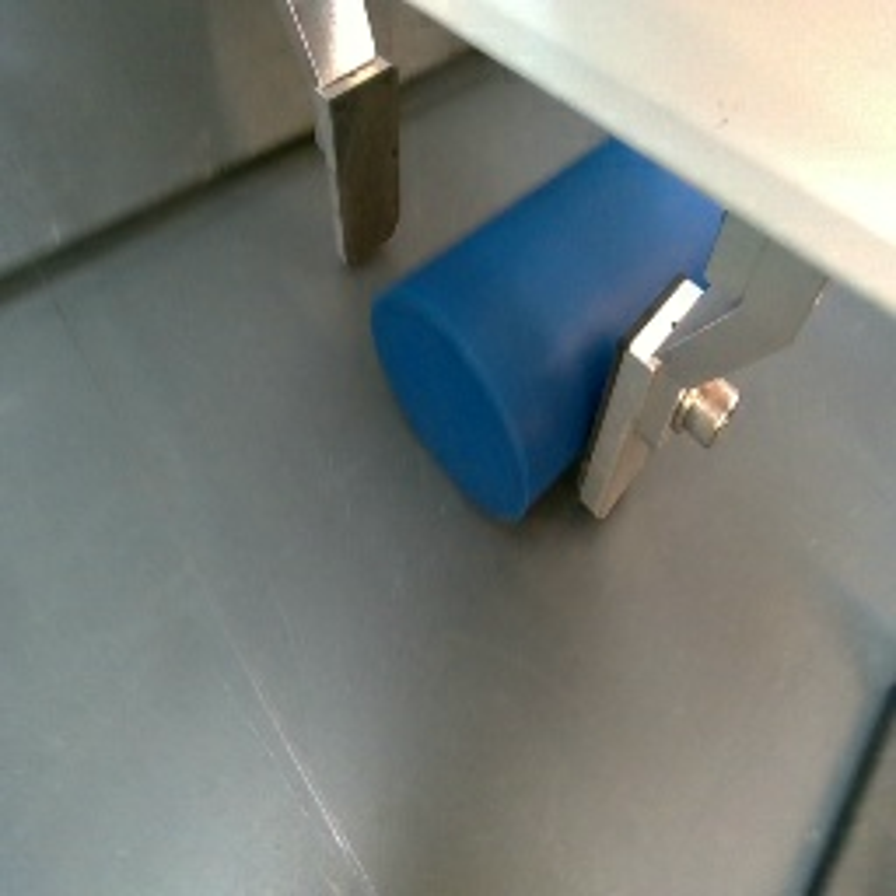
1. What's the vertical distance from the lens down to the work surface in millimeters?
The camera is 113mm above the work surface.
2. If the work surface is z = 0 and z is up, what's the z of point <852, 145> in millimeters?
Point <852, 145> is 86mm above the work surface.
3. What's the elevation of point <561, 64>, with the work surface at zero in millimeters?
Measured up from the work surface, point <561, 64> is at 80mm.
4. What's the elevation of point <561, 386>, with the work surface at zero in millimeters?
Relative to the work surface, the height of point <561, 386> is 29mm.
